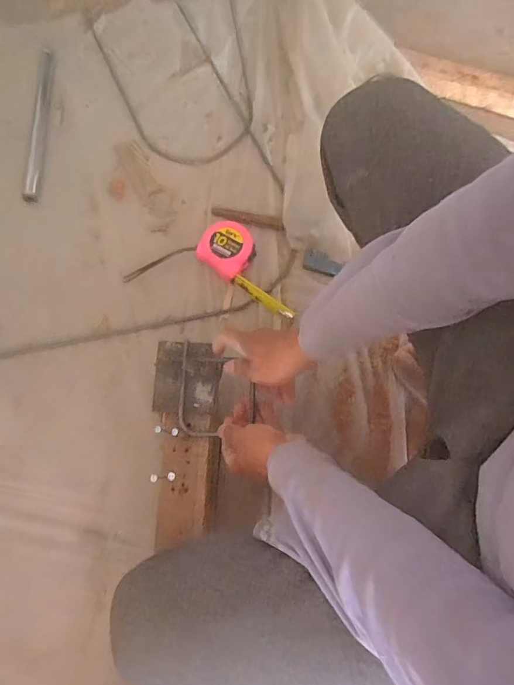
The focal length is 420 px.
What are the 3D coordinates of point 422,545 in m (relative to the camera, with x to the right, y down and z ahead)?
(0.117, 0.144, 0.294)

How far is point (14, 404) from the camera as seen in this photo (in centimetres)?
61.9

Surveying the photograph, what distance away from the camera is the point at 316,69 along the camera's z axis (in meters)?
0.730

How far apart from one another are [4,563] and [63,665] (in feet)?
0.478

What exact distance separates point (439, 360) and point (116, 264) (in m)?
0.519

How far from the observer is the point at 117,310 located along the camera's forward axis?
651mm

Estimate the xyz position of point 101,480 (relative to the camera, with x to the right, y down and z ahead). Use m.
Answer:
(-0.220, 0.196, 0.587)

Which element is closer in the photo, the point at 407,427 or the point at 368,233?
the point at 368,233

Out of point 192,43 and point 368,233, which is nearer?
point 368,233

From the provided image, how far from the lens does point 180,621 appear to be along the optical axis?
33.5cm

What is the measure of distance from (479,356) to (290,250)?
15.75 inches

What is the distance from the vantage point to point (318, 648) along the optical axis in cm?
30.7

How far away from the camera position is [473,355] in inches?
14.57

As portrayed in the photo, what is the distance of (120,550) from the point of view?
554 mm

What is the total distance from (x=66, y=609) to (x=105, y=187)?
652 millimetres

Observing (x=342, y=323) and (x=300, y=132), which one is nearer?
(x=342, y=323)

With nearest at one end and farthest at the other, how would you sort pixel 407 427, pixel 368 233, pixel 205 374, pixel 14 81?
pixel 368 233 → pixel 205 374 → pixel 407 427 → pixel 14 81

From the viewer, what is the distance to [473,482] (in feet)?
1.097

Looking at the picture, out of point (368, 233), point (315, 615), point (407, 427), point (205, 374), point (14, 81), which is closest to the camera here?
point (315, 615)

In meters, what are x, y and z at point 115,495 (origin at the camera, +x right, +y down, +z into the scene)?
(-0.198, 0.214, 0.582)

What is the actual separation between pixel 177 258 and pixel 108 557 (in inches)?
17.50

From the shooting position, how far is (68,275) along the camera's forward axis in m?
0.670

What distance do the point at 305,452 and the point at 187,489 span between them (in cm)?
17.1
